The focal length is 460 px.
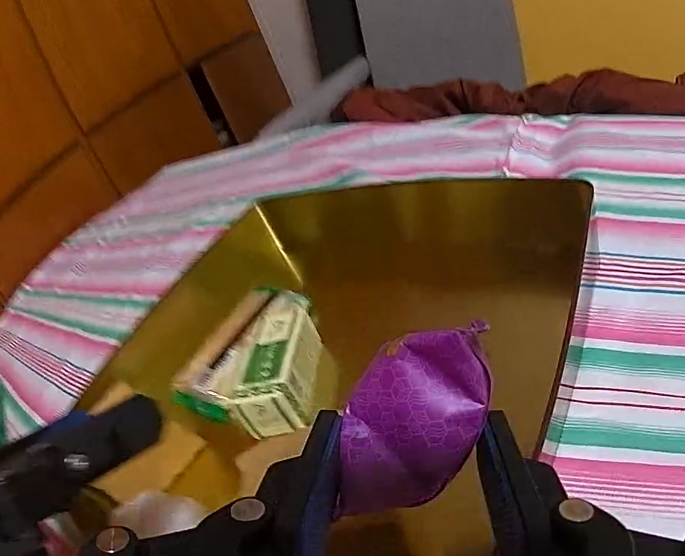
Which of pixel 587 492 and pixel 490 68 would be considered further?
pixel 490 68

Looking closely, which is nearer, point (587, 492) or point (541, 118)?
point (587, 492)

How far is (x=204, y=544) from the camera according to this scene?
68 millimetres

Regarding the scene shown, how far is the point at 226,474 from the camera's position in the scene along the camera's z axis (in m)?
0.234

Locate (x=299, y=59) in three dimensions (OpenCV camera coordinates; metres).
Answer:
(-0.166, -0.742, 1.436)

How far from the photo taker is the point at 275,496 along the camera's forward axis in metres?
0.085

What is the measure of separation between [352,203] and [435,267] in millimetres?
81

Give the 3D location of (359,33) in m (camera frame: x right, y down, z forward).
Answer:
(0.026, -0.635, 1.072)

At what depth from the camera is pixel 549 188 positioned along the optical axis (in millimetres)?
241

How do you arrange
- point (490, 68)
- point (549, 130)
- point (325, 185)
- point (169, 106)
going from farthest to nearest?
point (169, 106), point (490, 68), point (325, 185), point (549, 130)

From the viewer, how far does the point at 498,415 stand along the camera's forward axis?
0.346ft

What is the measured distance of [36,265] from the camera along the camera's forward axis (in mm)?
845

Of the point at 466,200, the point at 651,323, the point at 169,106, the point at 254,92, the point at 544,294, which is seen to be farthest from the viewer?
the point at 254,92

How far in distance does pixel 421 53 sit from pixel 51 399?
96.7 centimetres

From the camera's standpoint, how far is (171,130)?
3.752ft

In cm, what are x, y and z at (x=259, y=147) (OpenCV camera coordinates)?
(-13.5, -20.4, 69.6)

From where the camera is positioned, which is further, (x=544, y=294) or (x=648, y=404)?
(x=544, y=294)

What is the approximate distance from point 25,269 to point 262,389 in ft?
2.901

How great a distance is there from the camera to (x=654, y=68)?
683 millimetres

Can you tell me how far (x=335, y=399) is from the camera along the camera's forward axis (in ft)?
0.824

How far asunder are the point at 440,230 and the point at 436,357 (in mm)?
215

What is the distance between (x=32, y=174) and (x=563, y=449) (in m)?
1.065

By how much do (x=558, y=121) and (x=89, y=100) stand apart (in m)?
1.016
